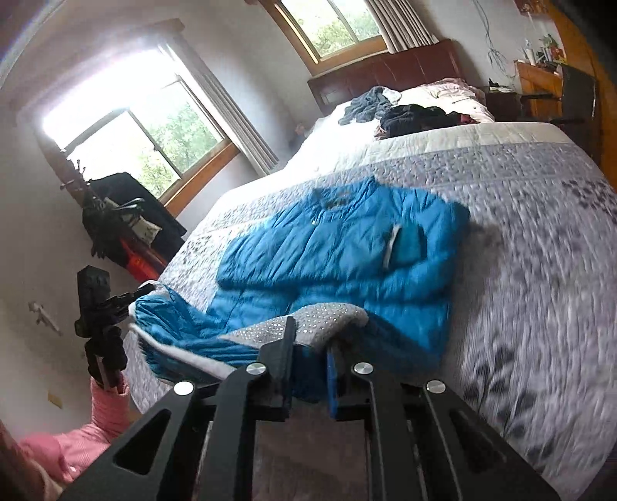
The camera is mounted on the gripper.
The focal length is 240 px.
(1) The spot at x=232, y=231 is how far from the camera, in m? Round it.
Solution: 0.75 meters
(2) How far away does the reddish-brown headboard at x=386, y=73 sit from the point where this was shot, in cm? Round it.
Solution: 186 centimeters
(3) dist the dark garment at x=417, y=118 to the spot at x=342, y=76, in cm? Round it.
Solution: 214 centimeters
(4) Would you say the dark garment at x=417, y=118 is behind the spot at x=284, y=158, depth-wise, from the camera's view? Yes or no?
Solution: no
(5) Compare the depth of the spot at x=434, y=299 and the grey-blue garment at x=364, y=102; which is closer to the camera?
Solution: the spot at x=434, y=299
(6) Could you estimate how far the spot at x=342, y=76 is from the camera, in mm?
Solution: 2081 millimeters
